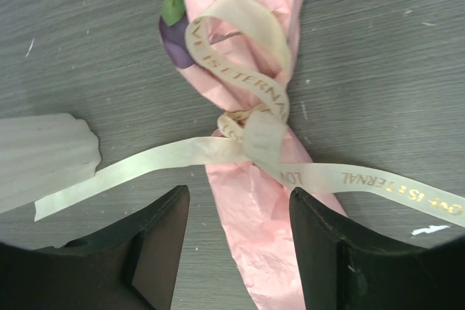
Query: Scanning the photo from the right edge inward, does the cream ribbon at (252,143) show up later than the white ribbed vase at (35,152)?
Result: No.
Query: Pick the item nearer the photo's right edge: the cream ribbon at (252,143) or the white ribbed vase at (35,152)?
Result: The cream ribbon.
